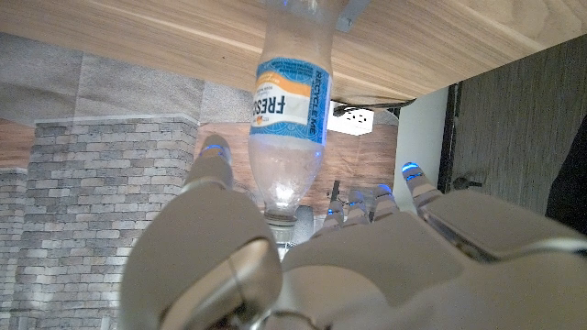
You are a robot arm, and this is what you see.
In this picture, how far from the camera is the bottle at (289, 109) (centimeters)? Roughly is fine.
approx. 15 centimeters
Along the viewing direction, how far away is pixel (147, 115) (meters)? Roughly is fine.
approx. 0.45 meters
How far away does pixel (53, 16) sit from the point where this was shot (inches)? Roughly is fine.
approx. 11 inches
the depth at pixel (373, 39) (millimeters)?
approx. 252 millimeters
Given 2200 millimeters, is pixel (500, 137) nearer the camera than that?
yes
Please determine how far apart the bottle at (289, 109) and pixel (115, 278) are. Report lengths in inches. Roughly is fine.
approx. 22 inches
